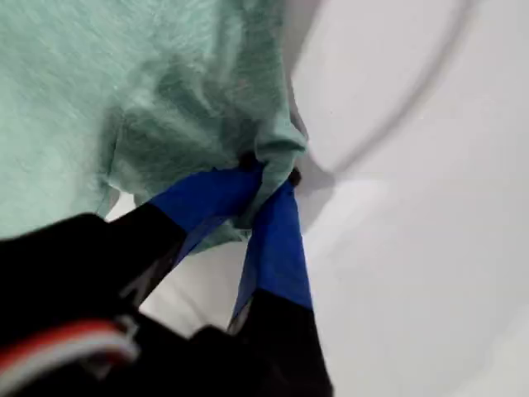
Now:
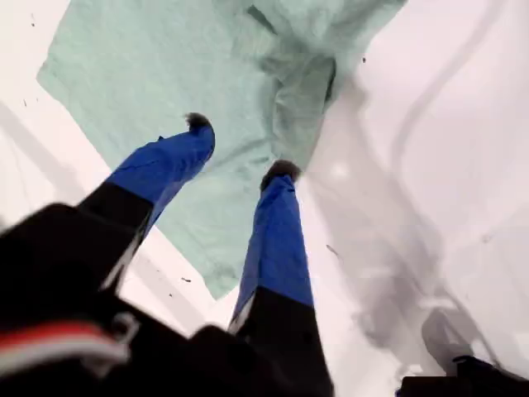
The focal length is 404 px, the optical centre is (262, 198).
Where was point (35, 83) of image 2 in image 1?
out of view
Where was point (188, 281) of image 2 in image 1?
out of view
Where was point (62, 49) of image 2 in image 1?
out of view
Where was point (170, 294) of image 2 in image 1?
out of view
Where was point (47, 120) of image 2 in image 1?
out of view
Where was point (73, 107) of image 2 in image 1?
out of view
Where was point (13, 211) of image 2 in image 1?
out of view
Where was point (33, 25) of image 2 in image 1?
out of view
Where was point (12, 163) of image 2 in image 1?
out of view
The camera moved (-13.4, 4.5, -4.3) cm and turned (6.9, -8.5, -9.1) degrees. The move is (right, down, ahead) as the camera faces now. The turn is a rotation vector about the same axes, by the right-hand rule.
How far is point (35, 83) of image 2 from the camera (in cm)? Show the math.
In image 1: out of view, so can't triangulate
Estimated depth ≈ 36.9 cm
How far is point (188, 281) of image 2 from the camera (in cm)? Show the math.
In image 1: out of view, so can't triangulate
Estimated depth ≈ 37.5 cm
